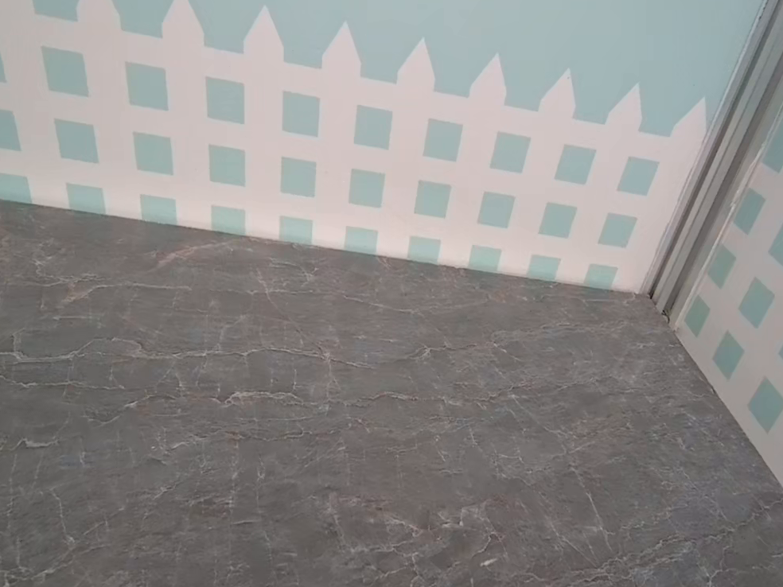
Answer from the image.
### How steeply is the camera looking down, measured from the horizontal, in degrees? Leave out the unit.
30

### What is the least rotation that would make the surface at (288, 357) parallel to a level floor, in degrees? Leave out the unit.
0

